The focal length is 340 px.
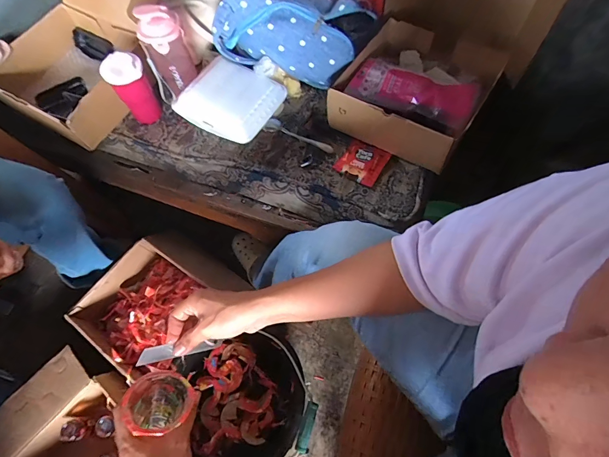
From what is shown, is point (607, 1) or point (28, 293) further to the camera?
point (28, 293)

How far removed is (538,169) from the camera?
3.305ft

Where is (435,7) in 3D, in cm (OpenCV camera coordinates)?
(29.6, -49.7, 77.0)

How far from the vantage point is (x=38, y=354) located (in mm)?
779

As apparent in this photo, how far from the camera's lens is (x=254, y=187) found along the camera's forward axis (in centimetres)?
69.2

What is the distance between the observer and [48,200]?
2.015 feet

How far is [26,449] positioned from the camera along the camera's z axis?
70.4cm

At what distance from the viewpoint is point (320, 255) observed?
510mm

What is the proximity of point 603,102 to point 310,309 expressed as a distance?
3.051ft

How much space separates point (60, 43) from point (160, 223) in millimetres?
487

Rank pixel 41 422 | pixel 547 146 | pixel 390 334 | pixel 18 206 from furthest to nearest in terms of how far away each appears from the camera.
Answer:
pixel 547 146
pixel 41 422
pixel 18 206
pixel 390 334

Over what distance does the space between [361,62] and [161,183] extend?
0.503 metres

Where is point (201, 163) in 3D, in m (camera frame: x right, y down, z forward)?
(-0.216, -0.136, 0.713)

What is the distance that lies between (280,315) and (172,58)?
1.895 ft

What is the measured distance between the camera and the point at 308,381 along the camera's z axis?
2.758 feet

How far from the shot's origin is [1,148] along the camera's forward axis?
28.74 inches

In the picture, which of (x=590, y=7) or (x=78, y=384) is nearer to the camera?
(x=590, y=7)

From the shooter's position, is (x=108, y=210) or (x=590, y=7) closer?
(x=590, y=7)

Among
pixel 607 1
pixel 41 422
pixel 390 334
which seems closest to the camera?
pixel 390 334

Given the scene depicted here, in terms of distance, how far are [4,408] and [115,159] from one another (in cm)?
58.6

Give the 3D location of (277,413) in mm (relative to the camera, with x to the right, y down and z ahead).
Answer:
(-53, 366, 673)

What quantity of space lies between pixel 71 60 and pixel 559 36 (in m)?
1.093

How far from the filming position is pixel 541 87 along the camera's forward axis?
32.23 inches
